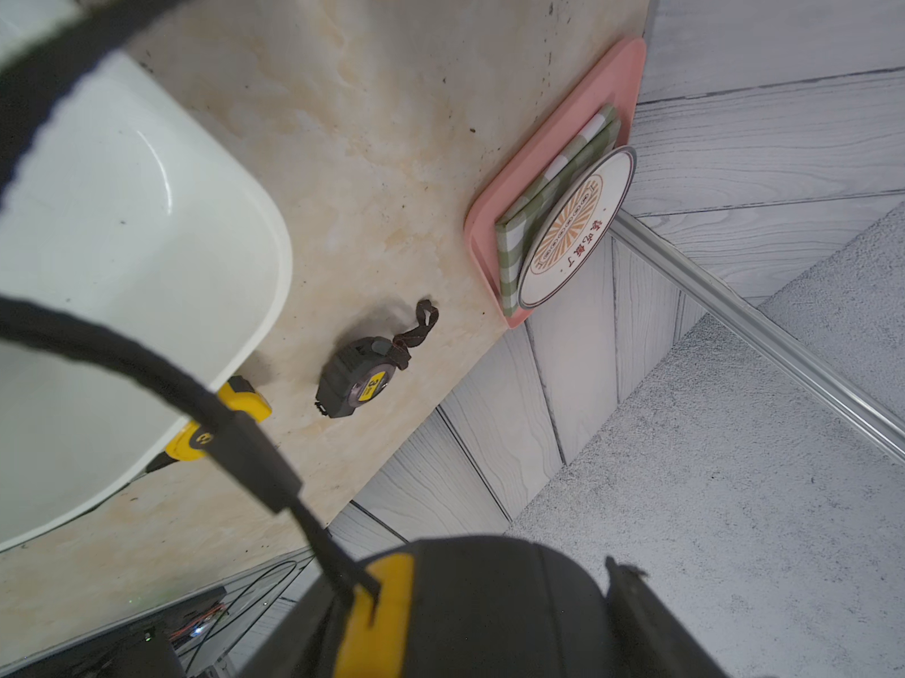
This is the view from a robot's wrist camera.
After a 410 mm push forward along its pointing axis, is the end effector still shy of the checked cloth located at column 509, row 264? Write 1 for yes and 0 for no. 0
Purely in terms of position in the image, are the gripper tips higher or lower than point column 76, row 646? Higher.
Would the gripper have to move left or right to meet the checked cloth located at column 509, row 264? Right.
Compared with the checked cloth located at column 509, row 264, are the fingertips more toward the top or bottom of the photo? Bottom.
